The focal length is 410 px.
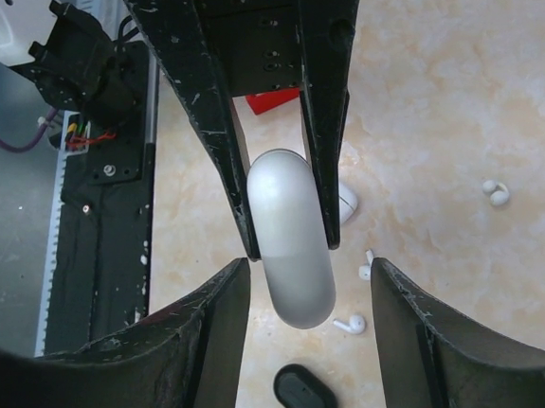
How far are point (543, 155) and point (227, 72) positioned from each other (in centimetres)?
36.6

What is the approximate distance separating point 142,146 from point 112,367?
0.497m

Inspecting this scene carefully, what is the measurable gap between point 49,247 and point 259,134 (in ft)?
0.922

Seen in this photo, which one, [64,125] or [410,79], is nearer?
[410,79]

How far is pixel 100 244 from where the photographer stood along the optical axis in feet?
1.630

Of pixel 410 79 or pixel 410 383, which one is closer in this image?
pixel 410 383

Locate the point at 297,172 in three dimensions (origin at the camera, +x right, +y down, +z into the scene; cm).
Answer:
(0.9, -1.0, 13.8)

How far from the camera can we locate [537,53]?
42.3 cm

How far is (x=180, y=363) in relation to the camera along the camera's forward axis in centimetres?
7.3

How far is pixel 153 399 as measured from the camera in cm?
6.0

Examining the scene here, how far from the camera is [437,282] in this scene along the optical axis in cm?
38.4

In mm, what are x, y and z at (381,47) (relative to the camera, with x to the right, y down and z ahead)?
(130, -186, 479)

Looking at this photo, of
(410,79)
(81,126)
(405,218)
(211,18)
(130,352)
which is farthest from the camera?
(81,126)

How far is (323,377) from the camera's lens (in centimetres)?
38.8

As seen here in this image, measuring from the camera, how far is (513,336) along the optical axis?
0.351 metres

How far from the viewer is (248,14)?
149 millimetres

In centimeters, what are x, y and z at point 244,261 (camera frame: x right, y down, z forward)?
(-0.9, 1.9, 13.9)

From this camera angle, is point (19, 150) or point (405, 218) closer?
point (405, 218)

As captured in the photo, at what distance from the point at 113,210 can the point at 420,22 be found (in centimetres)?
42.8

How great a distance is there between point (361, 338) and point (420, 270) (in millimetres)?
89

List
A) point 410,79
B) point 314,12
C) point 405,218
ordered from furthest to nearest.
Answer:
point 410,79
point 405,218
point 314,12

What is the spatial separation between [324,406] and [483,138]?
1.025 ft

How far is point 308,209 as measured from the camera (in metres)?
0.136
